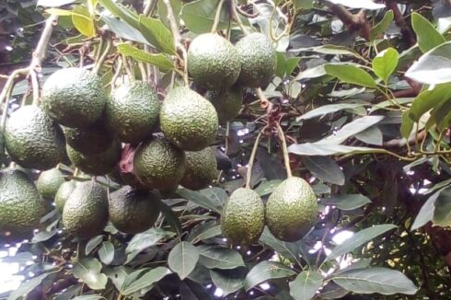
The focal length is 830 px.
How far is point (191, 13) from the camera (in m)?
1.082
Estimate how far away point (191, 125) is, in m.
0.967
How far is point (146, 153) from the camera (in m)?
1.006
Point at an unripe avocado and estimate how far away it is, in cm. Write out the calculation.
Location: (10, 207)
Edges: (3, 242), (18, 170)
Apparent span = √((18 - 3)² + (242 - 170)²) = 74 px
Real span ≈ 9.0 cm
Depth = focal length × real span / apparent span = 830 × 9.0 / 74 = 100.9 cm
